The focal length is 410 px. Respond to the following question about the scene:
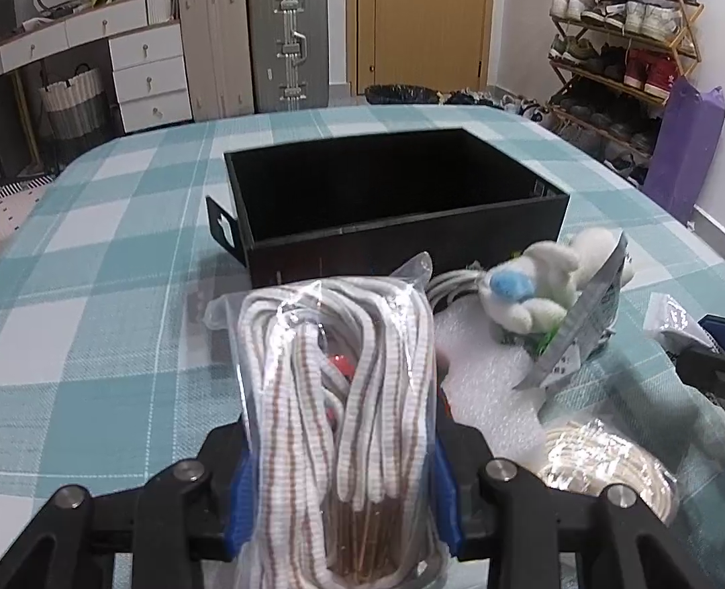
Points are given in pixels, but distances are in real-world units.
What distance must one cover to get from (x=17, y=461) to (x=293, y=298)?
18.0 centimetres

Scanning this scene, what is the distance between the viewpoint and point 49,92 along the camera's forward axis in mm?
1302

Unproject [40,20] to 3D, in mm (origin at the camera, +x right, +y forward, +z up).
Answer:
(-1416, 1087, 1215)

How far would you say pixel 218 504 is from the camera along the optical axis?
0.229 feet

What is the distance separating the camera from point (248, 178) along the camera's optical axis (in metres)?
0.25

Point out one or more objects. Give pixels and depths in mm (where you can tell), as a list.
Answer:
- white cable coil (456, 282)
- worktop (80, 308): 230 mm

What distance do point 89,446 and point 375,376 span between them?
15.5 centimetres

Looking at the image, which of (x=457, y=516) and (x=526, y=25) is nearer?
(x=457, y=516)

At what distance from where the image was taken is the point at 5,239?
1.11 metres

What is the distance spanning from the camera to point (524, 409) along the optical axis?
144 millimetres

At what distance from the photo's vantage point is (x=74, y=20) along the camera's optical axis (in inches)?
45.41

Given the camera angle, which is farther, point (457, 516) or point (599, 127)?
point (599, 127)

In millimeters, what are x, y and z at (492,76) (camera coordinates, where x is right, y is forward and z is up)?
(857, 2315, 1409)

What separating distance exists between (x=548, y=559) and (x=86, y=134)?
2.14m

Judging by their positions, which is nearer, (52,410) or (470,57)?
(52,410)

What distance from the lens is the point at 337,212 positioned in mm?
294

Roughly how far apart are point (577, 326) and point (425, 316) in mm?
64

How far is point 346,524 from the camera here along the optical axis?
0.293 feet
